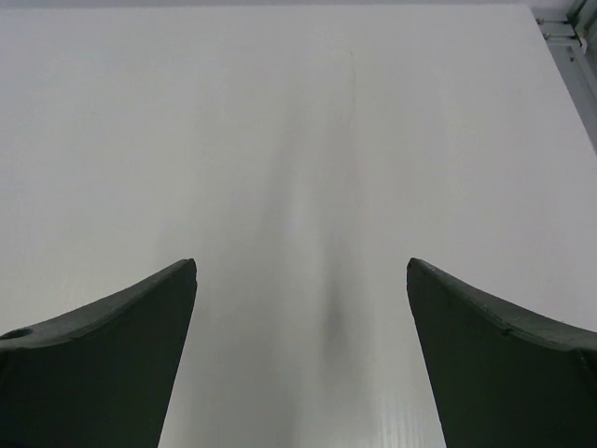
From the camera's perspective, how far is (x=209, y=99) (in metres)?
0.374

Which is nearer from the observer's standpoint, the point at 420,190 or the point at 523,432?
the point at 523,432

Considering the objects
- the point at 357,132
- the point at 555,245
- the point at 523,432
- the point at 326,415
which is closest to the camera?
the point at 523,432

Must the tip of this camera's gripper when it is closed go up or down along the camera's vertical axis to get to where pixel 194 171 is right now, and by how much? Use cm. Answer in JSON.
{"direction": "up", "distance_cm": 6.7}

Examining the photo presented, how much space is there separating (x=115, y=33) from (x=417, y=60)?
355 mm

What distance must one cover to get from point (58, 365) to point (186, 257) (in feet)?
0.751

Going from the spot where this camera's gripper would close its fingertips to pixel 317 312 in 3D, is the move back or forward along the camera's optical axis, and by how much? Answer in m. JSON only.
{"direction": "forward", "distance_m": 0.118}

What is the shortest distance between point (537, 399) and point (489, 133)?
33.0 cm

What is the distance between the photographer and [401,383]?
243 mm

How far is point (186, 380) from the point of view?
246 millimetres

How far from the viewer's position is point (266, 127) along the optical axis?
0.354 meters

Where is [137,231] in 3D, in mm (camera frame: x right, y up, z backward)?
(-138, -4, -303)

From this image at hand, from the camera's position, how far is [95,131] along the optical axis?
357mm

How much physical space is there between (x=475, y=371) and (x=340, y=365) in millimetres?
170

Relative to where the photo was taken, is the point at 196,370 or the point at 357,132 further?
the point at 357,132

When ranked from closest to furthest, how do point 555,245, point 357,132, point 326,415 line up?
point 326,415
point 555,245
point 357,132

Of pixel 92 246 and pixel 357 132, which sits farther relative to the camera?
pixel 357 132

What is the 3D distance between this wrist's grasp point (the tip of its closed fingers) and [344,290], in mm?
132

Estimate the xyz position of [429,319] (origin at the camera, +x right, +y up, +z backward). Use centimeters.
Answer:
(4.3, -3.2, -12.3)

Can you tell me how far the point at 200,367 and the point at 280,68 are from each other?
12.11 inches

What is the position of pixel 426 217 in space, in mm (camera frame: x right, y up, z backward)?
(103, 8, -302)

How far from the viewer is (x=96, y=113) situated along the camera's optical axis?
36.9 centimetres

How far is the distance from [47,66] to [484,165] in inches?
18.65

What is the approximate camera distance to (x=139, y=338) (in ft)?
0.324

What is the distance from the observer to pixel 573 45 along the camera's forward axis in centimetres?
40.9

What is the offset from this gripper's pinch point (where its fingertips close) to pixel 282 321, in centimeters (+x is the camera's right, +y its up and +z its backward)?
(-1.4, -5.2, -11.5)

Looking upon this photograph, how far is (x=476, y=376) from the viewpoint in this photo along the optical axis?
9.0cm
